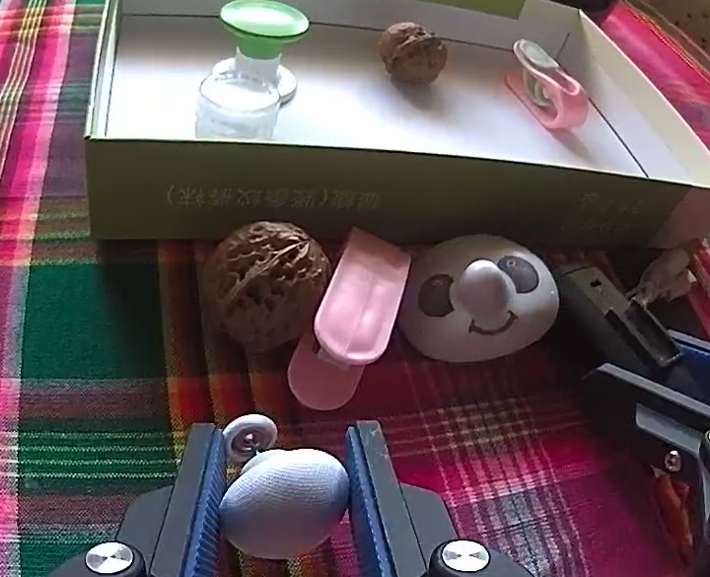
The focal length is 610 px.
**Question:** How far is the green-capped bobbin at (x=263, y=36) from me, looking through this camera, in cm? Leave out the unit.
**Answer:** 19.5

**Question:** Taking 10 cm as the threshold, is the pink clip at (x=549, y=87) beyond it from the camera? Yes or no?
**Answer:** Yes

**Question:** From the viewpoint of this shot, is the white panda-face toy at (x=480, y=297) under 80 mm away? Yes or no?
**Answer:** No

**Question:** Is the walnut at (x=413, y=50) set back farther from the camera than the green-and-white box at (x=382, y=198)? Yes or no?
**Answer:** Yes

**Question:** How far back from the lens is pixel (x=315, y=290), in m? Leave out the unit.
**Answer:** 0.139

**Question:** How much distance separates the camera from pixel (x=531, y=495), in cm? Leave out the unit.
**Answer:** 14.7

